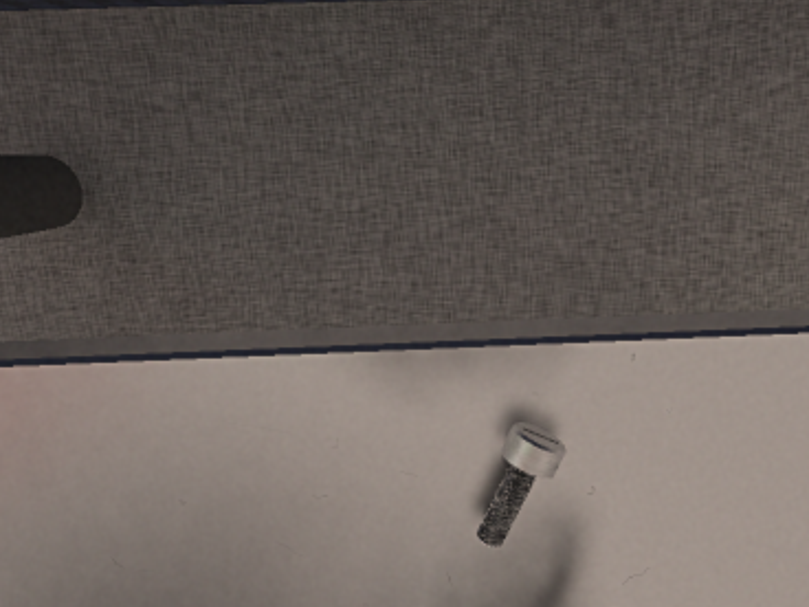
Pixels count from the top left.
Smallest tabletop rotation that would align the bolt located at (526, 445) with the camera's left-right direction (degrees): 67
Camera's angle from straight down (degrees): 12
